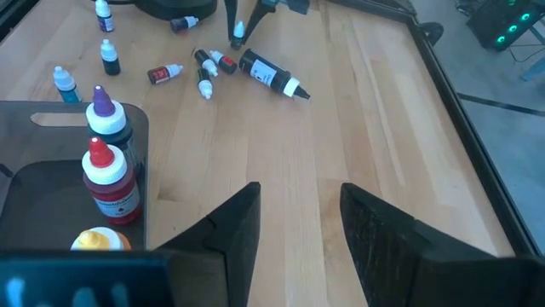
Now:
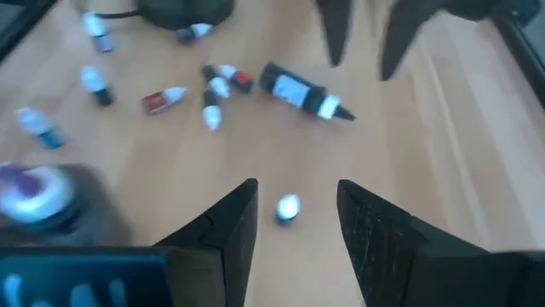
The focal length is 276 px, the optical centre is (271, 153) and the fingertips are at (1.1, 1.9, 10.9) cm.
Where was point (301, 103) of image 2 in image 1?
[270, 83]
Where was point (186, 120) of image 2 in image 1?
[183, 91]
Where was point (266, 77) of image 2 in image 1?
[244, 61]
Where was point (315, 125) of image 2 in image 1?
[281, 101]
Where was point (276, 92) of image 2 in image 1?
[252, 73]
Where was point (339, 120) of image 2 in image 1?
[298, 98]
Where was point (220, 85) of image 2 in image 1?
[210, 66]
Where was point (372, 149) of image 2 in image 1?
[322, 120]
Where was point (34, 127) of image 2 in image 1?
[62, 84]
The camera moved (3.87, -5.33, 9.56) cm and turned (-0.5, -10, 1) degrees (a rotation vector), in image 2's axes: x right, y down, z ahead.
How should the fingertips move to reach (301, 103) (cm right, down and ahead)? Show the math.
In image 1: (270, 83)
Lens distortion: small
With the camera's turn undone = (270, 83) rotated by (0.5, 10, -1) degrees = (317, 79)
Shift in y = 79 - 103 = -24 px
Pixels from centre = 79 - 153 = -74 px
Depth = (focal length * move down - pixels from centre * move ahead) / shift = (276 * (-5.33) - (-74) * 9.56) / (-24) = (-1471.08 - (-707.44)) / (-24) = -763.64 / (-24) = 31.8 cm
Right of the camera = (x - centre x) * depth / focal length = (301 - 271) * 31.8 / 276 = 3.5 cm
Down from the camera = (y - centre y) * depth / focal length = (103 - 153) * 31.8 / 276 = -5.8 cm
From the fingertips = (right, down, depth) - fingertips = (3.5, -5.8, 31.8) - (1.1, 1.9, 10.9) = (2.4, -7.7, 20.9) cm
If I closed now, would that point be between the fingertips? no
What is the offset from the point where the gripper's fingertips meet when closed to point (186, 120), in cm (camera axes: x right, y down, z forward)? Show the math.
In image 1: (183, 91)
Lens distortion: small
With the camera's turn undone = (183, 91) rotated by (0.5, 10, -1) degrees = (233, 92)
Shift in x = 233 - 186 = 47 px
Pixels from centre = 233 - 271 = -38 px
Depth = (focal length * move right - pixels from centre * move ahead) / shift = (276 * 3.87 - (-38) * 9.56) / 47 = (1068.12 - (-363.28)) / 47 = 1431.4 / 47 = 30.5 cm
Right of the camera = (x - centre x) * depth / focal length = (186 - 271) * 30.5 / 276 = -9.4 cm
Down from the camera = (y - centre y) * depth / focal length = (120 - 153) * 30.5 / 276 = -3.6 cm
From the fingertips = (right, down, depth) - fingertips = (-9.4, -3.6, 30.5) - (1.1, 1.9, 10.9) = (-10.5, -5.5, 19.6) cm
If I closed now, would that point be between the fingertips? no
